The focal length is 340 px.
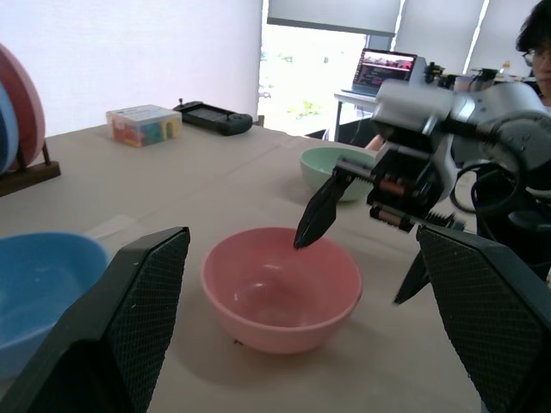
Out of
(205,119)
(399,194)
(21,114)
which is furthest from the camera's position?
(205,119)

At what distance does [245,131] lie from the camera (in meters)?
0.79

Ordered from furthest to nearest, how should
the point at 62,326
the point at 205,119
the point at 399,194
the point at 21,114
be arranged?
1. the point at 205,119
2. the point at 21,114
3. the point at 399,194
4. the point at 62,326

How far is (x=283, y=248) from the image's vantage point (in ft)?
1.10

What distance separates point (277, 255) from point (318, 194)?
0.08 metres

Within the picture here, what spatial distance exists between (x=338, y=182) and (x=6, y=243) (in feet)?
0.92

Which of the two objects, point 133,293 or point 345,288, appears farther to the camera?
point 345,288

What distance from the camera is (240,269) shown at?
324 millimetres

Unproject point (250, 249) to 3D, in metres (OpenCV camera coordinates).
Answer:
(-0.026, 0.039, 0.328)

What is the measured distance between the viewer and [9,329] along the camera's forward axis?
0.26 meters

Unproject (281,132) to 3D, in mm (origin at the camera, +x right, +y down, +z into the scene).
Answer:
(10, -177, 807)

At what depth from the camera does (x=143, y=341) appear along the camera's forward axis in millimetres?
69

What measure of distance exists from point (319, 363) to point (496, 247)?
21.4 centimetres

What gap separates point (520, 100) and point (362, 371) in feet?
0.84

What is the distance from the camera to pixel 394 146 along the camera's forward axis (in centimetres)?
24.9

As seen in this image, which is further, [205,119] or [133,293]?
[205,119]

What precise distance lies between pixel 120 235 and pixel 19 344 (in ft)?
0.65

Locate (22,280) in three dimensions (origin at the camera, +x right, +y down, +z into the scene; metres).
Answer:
(-0.214, 0.061, 0.283)

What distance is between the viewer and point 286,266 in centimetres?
33.9

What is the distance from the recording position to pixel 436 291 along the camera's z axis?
0.09 m

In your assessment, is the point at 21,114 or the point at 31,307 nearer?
the point at 31,307

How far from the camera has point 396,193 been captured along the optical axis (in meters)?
0.25

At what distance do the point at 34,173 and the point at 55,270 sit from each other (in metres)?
0.28
